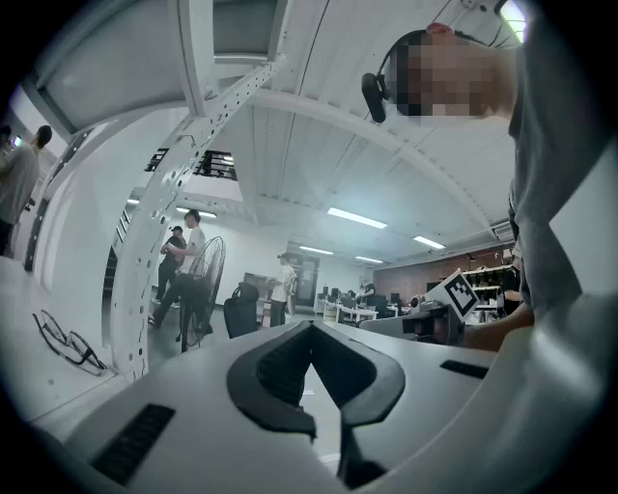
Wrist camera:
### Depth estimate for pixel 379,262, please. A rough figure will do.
5.13 metres, roughly.

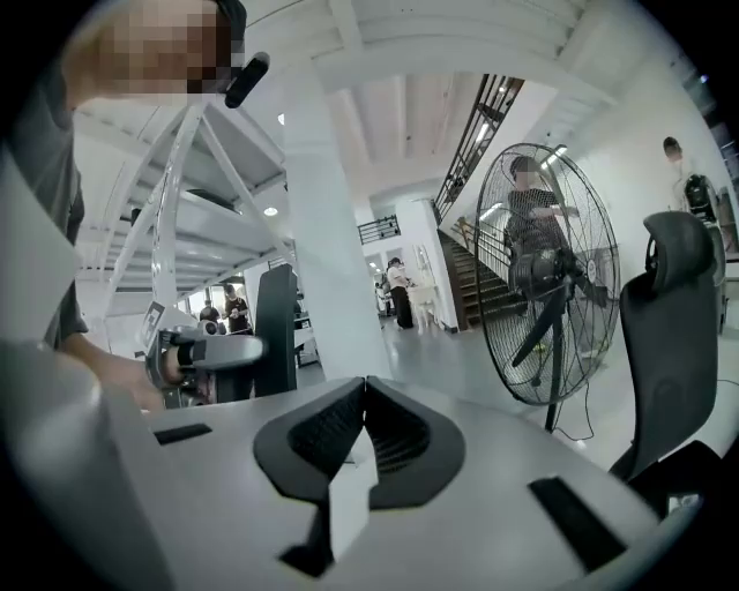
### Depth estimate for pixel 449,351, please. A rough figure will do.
2.06 metres, roughly.

